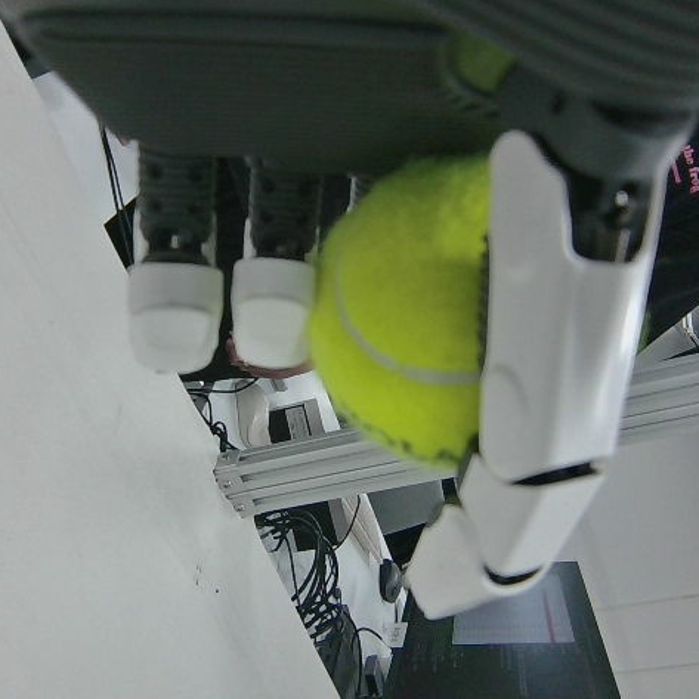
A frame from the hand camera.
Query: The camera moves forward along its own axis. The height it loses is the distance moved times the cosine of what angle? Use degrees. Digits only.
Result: 78
